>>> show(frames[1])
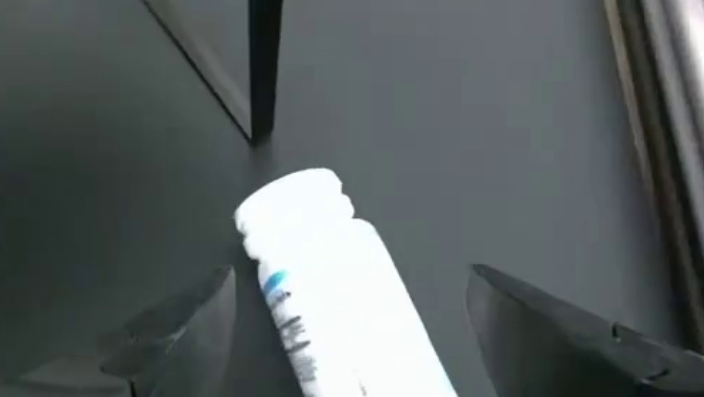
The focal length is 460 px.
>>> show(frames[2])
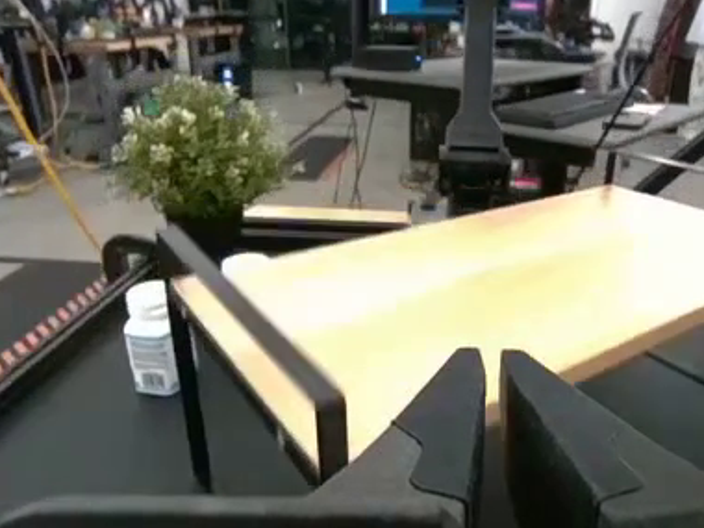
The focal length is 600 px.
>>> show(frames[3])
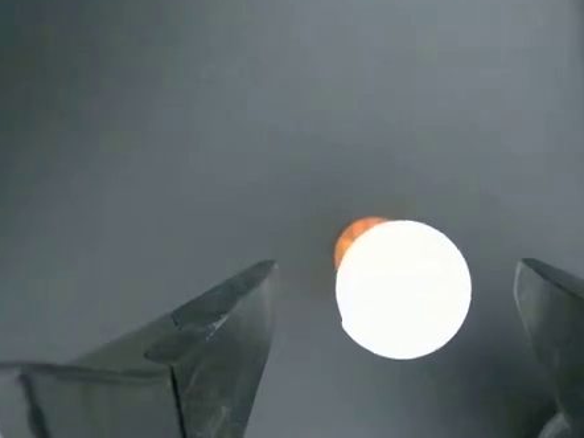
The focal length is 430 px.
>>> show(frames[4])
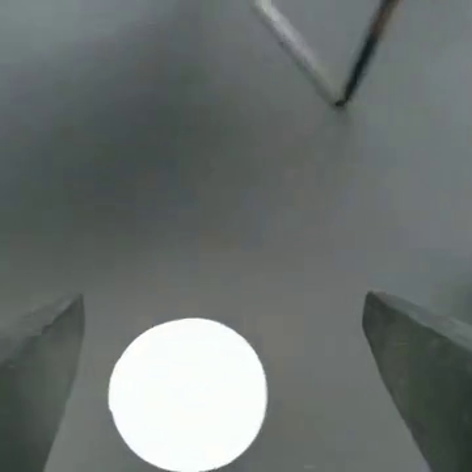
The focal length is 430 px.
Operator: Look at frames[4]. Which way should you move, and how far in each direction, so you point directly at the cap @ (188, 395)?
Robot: 8 millimeters left and 33 millimeters down, roughly.
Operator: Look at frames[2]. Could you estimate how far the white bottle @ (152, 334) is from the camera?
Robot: Depth: 469 millimeters.
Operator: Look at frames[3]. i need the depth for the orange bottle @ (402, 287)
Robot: Close to 137 millimeters.
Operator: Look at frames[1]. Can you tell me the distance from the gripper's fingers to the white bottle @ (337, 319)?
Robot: roughly 18 millimeters
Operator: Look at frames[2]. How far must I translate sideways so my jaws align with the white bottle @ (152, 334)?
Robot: It comes to 230 millimeters left.
